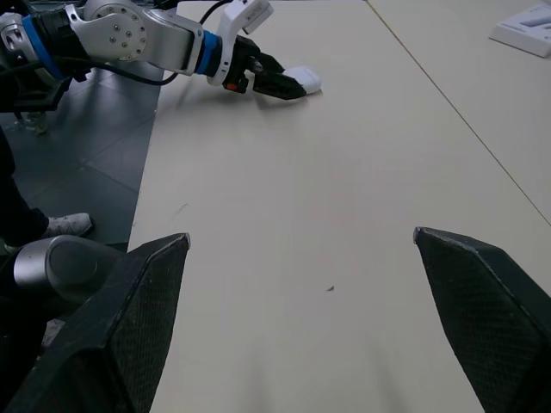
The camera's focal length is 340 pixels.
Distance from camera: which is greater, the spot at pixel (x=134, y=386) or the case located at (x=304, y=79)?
case located at (x=304, y=79)
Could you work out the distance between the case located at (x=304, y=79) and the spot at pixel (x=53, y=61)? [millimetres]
281
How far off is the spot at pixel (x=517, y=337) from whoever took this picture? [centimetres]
6.2
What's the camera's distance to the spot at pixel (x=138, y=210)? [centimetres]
32.2
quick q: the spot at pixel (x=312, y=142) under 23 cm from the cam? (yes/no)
No.
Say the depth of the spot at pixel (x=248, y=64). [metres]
0.398
